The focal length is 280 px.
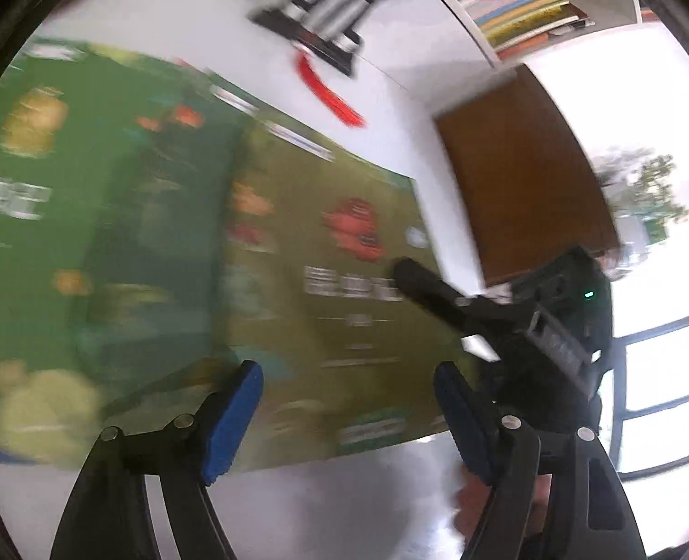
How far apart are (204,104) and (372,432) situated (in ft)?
0.762

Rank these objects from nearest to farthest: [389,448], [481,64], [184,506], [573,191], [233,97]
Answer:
[184,506] < [233,97] < [389,448] < [573,191] < [481,64]

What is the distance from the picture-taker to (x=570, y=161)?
29.8 centimetres

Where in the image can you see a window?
(663,374)

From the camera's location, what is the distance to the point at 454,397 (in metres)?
0.083

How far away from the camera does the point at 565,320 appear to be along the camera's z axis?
5.47 inches

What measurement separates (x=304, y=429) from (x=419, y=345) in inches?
3.89

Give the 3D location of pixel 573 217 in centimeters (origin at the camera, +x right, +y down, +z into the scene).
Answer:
(33.3, -9.6, 30.5)

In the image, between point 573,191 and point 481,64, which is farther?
point 481,64

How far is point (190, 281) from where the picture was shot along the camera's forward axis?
117 millimetres

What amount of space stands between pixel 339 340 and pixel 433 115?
1.725 feet

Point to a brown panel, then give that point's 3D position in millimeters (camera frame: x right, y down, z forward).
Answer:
[520,181], at (283, -161, 371)

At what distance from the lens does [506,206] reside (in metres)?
0.391

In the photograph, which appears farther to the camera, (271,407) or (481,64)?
(481,64)

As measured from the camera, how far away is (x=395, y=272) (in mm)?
138

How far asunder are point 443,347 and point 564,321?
91 mm

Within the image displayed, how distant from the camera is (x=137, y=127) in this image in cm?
10.2

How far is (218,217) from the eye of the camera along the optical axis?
0.136 m

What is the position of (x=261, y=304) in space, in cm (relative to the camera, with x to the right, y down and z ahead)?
(-4.2, 1.2, 14.0)
